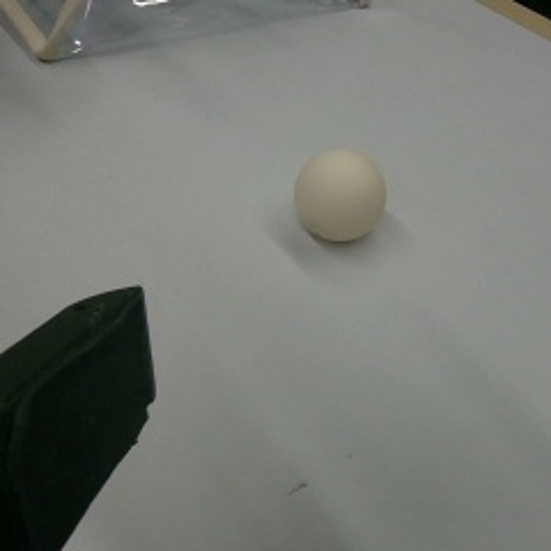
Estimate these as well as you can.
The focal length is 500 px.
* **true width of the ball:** 3.8 cm
